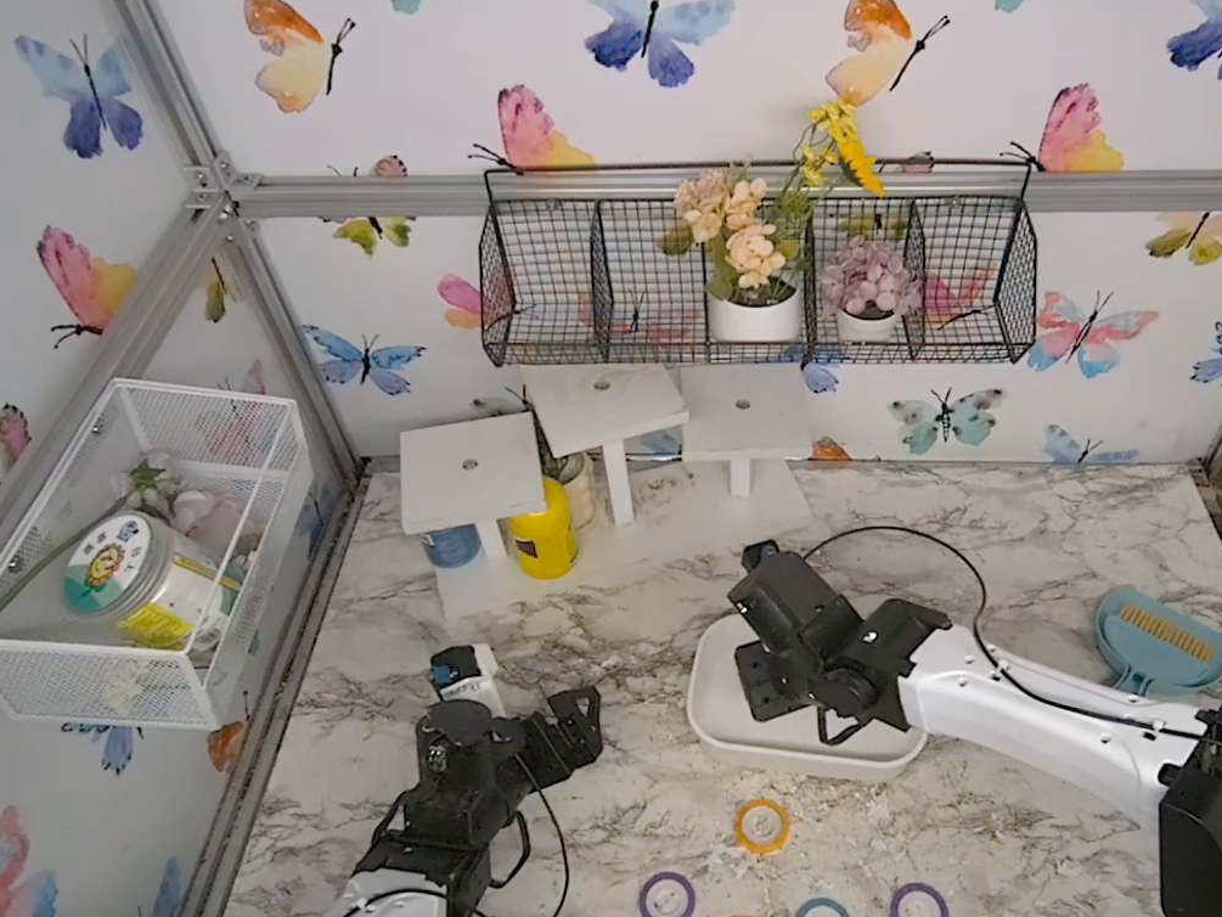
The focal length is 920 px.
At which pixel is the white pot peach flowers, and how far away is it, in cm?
(752, 242), 82.8 cm
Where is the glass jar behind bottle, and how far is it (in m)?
(585, 471), 1.111 m
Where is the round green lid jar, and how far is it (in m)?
(124, 563), 0.643 m
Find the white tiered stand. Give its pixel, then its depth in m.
(486, 473), 1.015 m
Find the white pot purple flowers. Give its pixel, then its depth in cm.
(867, 286), 88.7 cm
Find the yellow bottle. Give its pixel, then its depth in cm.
(545, 546), 104.4 cm
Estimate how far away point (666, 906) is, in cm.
86.7
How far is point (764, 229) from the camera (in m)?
0.82
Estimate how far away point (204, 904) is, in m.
0.92
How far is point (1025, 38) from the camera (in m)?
0.86
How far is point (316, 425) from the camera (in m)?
1.18
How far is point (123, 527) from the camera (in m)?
0.66
